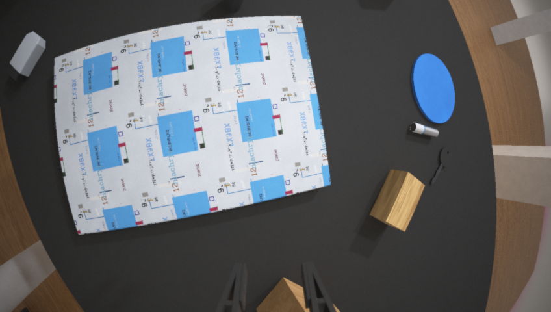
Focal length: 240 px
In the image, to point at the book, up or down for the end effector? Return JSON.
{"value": "up"}

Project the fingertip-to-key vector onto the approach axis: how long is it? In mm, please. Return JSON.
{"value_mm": 171}

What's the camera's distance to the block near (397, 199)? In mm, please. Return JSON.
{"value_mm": 214}

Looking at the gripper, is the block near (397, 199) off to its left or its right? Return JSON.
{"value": "right"}

